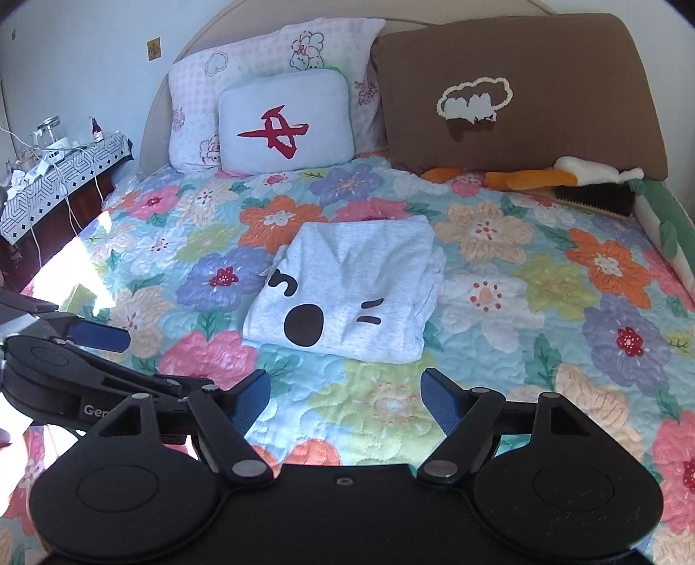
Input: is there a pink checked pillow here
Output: Yes
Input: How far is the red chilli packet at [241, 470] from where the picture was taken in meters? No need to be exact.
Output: Not in frame
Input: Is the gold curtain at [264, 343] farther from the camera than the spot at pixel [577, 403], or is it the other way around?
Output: No gold curtain in this image
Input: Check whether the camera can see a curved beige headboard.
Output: Yes
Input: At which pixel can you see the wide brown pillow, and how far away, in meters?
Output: [521, 91], 0.44 m
